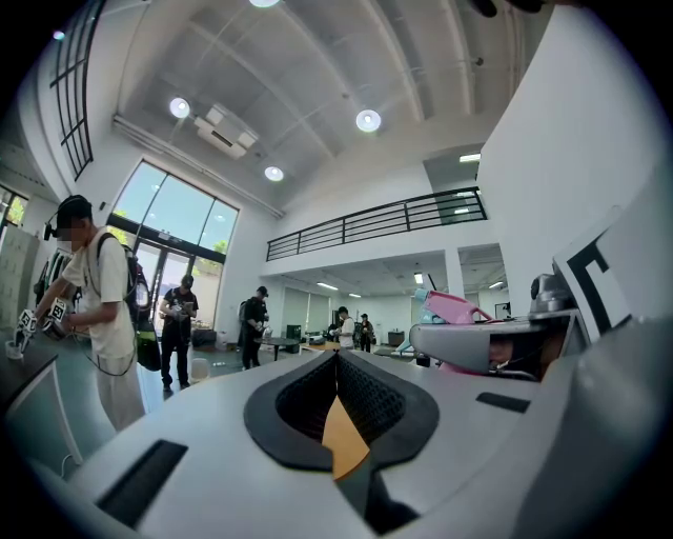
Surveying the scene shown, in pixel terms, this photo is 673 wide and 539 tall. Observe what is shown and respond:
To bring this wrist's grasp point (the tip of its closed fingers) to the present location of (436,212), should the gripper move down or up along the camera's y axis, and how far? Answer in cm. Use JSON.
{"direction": "up", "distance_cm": 117.3}

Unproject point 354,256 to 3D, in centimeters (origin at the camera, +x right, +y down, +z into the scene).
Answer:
(36.4, -29.5, 308.4)

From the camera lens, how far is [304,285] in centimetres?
623.0

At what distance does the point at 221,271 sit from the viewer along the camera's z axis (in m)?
3.818

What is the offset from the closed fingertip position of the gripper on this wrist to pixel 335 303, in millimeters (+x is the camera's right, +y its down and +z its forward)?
(-24, 1479, 7310)

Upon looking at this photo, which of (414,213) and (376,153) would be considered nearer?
(414,213)

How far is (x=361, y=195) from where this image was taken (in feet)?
11.529

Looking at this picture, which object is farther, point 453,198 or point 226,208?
point 226,208

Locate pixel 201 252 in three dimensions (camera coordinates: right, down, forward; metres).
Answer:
(-3.469, -0.497, 3.358)

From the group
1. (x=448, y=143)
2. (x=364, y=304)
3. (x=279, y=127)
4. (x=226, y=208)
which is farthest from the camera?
(x=364, y=304)

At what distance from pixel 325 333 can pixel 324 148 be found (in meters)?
6.938

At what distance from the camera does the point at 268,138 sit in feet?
10.796

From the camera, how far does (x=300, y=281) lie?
606.0 centimetres

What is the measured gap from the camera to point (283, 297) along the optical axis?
5255mm

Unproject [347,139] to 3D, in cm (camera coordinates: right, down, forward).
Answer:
(30.3, -356.4, 356.2)

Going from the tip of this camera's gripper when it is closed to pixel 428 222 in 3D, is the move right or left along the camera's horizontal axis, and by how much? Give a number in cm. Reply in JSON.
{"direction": "right", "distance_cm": 170.2}

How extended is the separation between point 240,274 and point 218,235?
1268mm

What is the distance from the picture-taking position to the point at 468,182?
308.9 cm

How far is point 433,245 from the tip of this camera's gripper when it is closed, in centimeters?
280.6

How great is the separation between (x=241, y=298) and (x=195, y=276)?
4.460 feet

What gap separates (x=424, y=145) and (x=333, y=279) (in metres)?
4.501

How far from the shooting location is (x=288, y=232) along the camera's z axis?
4612 millimetres

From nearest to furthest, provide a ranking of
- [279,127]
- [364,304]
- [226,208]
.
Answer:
[279,127] → [226,208] → [364,304]

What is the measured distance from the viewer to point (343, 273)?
4.411 meters

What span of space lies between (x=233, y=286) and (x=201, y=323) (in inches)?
50.81

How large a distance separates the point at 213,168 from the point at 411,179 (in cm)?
492.2

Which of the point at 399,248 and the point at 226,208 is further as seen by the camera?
the point at 226,208
